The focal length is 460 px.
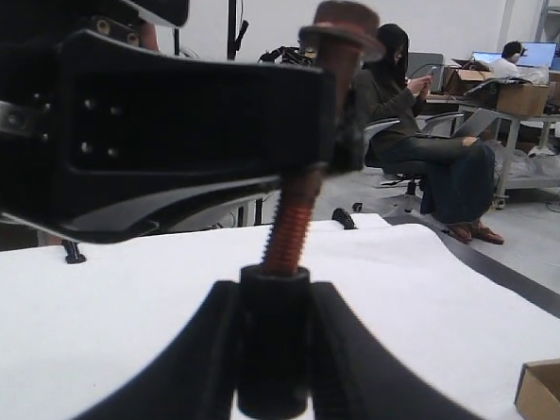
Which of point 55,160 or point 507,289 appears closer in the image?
point 55,160

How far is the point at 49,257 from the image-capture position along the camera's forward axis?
0.586m

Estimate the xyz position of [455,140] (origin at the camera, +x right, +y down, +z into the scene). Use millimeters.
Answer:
(941, -376, 2471)

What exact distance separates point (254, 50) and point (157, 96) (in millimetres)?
3890

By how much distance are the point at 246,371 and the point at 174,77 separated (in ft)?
0.239

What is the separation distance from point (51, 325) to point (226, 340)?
428 millimetres

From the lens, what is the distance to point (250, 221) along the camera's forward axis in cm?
215.3

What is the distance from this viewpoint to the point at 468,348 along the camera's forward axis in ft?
1.525

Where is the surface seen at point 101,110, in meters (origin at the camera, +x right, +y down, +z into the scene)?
(-0.048, -0.027, 0.123)

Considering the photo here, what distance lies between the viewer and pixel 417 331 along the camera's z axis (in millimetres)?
487

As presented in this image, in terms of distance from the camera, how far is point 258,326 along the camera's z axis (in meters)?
0.107

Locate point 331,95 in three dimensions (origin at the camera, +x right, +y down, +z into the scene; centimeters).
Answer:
(1.1, -2.5, 10.1)

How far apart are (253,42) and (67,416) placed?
12.267ft

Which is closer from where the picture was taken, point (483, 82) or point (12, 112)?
point (12, 112)

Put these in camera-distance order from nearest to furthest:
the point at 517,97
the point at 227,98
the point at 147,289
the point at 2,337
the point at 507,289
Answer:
1. the point at 227,98
2. the point at 2,337
3. the point at 147,289
4. the point at 507,289
5. the point at 517,97

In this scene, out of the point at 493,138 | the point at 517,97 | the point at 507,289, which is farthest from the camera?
the point at 493,138

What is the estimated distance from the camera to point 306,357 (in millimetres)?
111

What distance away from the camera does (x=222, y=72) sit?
0.109 metres

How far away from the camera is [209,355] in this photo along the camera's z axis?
0.268 ft

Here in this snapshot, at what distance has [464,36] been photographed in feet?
13.847

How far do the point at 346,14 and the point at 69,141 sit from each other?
0.249 ft

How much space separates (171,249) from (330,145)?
55.2 centimetres
